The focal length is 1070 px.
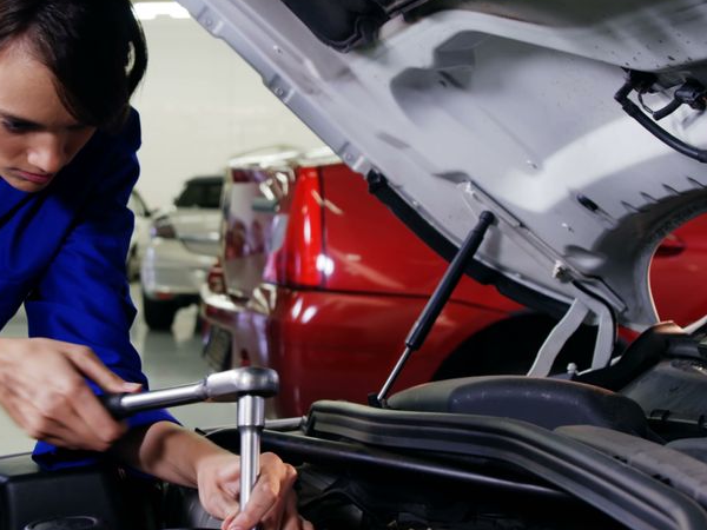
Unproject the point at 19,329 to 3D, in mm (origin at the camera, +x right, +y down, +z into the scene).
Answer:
(-2392, 461, 7499)

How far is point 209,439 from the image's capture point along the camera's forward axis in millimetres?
1484

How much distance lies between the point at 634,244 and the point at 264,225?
1.69 meters

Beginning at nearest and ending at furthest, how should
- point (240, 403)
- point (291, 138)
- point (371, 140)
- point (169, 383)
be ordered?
1. point (240, 403)
2. point (371, 140)
3. point (169, 383)
4. point (291, 138)

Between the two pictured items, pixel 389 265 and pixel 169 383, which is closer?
pixel 389 265

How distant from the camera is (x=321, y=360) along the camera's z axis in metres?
3.04

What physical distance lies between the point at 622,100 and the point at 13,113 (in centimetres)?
76

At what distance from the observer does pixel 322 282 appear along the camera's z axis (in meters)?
3.08

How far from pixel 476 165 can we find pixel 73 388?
86cm

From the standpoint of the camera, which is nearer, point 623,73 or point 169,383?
point 623,73

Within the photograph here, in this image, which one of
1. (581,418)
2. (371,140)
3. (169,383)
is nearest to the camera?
(581,418)

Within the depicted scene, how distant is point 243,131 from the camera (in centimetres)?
1306

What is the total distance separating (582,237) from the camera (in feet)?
5.98

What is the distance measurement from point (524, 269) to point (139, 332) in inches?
231

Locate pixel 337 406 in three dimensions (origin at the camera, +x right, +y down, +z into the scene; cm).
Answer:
(-2, 21, 157)

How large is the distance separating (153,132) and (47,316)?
11926 millimetres

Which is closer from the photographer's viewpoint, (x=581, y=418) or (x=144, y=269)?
(x=581, y=418)

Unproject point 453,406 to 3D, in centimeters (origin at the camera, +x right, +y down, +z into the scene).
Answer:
(14, 19, 148)

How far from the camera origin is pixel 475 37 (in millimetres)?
1425

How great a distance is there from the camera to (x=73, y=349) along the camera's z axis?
3.80 ft

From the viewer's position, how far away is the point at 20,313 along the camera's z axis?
29.8 feet

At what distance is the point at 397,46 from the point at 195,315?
7127mm

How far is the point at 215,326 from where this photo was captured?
359cm
